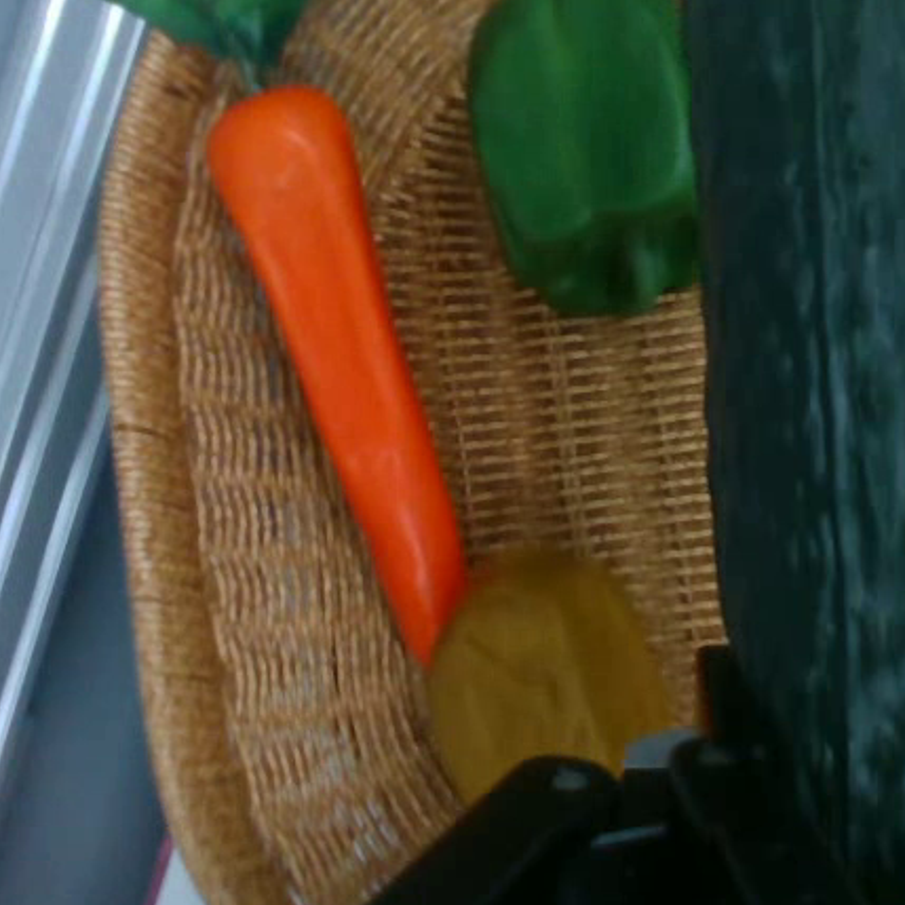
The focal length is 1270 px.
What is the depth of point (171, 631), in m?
0.334
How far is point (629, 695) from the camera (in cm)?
33.4
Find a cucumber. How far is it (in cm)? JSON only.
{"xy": [836, 408], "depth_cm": 13.7}
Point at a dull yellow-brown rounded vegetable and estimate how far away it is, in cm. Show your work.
Pixel: (543, 661)
Edge pixels: (424, 690), (649, 642)
Size in the image = √((649 − 424)² + (690 − 642)²) = 230 px
Physical size ≈ 6.3 cm
Distance = focal length × physical size ÷ size in the image = 1270 × 6.3 ÷ 230 = 34.8 cm
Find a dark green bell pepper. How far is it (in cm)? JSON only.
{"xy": [581, 140], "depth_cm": 32.0}
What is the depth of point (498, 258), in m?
0.385
